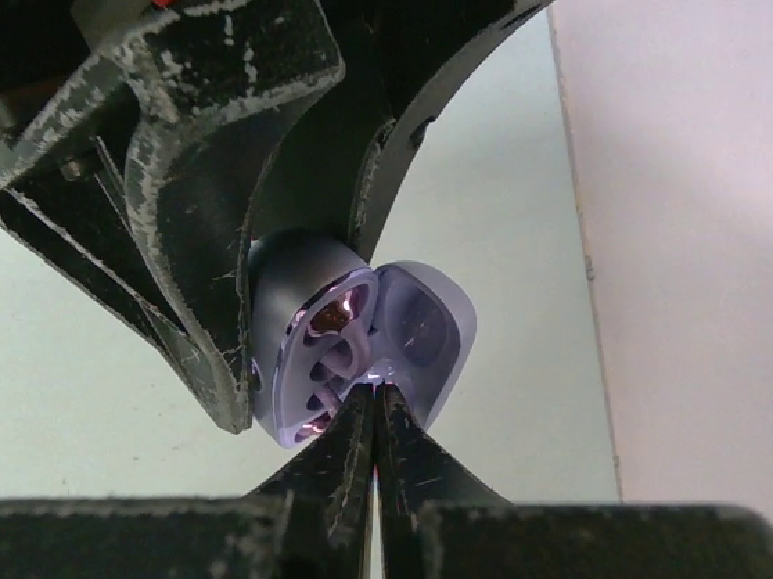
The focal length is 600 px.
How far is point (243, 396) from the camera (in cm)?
14.1
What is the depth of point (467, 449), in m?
0.624
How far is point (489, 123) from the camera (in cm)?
60.7
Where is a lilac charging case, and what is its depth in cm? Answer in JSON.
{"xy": [356, 323], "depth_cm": 13.2}
